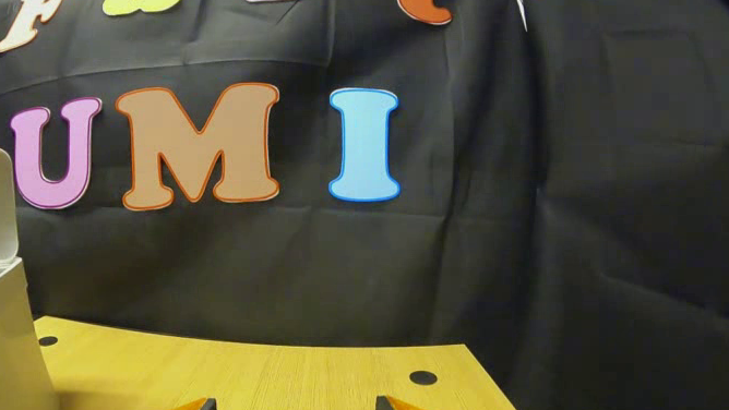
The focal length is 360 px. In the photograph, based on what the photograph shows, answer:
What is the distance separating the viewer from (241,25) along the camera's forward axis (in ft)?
2.331

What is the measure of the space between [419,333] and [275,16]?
2.972 feet

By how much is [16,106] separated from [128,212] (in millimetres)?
491

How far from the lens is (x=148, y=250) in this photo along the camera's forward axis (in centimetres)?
67.9

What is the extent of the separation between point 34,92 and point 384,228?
3.147 ft

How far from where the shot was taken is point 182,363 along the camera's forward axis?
1.790ft

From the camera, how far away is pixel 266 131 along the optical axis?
2.367 feet

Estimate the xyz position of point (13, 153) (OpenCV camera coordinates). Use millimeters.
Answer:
(-838, -218, 567)

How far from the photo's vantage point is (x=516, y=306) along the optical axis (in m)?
0.843

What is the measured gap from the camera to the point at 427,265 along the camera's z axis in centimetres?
79.1

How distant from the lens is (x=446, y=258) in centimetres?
80.0

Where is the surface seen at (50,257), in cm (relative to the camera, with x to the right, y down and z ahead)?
(-75.8, 10.5, 62.3)

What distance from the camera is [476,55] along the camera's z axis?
802 millimetres

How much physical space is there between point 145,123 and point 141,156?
8.5cm
